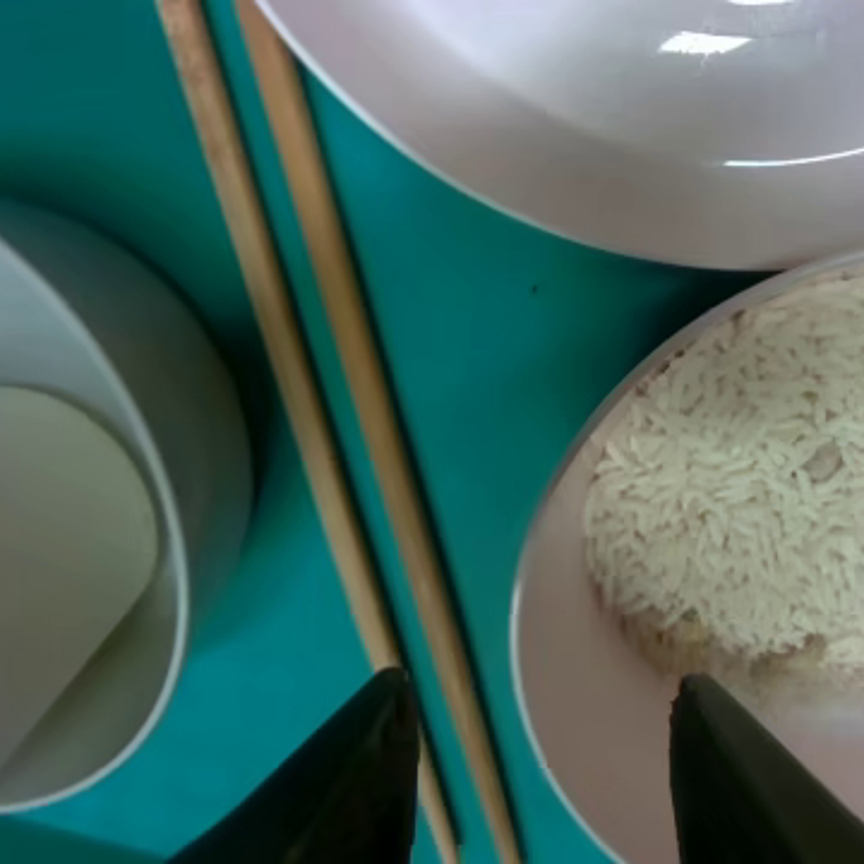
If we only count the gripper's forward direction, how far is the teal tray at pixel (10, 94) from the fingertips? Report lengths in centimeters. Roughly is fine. 9 centimeters
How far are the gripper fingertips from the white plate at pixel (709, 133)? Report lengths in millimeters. 94 millimeters
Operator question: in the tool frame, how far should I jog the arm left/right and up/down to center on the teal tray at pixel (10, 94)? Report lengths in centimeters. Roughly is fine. Left by 10 centimeters and up by 7 centimeters
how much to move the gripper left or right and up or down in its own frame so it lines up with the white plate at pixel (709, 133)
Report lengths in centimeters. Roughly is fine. Right by 3 centimeters and up by 6 centimeters
